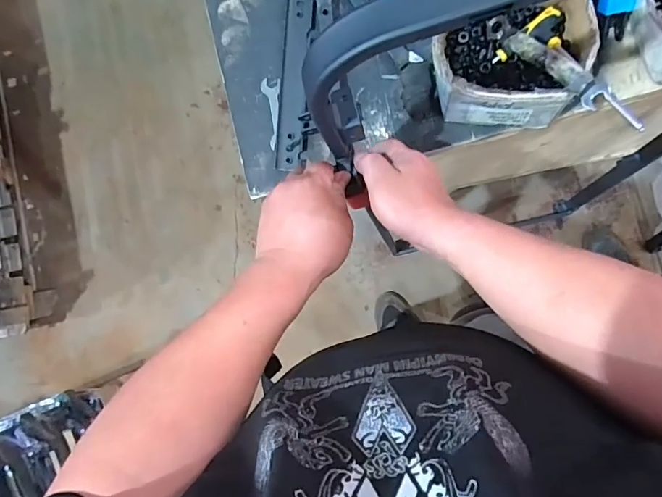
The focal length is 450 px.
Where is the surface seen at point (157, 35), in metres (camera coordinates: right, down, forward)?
(-0.591, -0.724, 1.545)

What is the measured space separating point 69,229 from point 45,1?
2.801 feet

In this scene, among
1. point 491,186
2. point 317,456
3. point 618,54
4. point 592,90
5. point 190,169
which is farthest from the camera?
point 190,169

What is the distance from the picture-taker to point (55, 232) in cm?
153.0

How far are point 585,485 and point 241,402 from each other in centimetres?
23.7

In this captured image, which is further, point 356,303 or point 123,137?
point 123,137

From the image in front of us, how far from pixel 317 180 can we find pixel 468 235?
141 mm

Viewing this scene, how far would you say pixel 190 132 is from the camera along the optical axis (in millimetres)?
1509

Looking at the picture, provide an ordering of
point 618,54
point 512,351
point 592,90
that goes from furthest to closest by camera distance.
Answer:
1. point 618,54
2. point 592,90
3. point 512,351

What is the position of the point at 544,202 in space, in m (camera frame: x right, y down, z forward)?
(0.616, -0.133, 1.310)

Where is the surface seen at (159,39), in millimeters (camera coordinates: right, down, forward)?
(-582, -710, 1541)

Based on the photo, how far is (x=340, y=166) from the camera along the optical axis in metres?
0.462

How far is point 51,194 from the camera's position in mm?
1556

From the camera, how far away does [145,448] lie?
308 mm

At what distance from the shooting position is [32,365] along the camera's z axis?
5.168 ft

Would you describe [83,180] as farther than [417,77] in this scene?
Yes

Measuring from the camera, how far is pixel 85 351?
61.68 inches

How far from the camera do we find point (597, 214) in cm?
129.4

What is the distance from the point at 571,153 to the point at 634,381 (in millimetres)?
1029

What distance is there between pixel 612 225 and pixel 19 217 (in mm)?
1853

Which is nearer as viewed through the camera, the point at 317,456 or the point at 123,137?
the point at 317,456

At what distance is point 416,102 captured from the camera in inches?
22.57

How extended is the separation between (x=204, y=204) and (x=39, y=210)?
59.2 cm
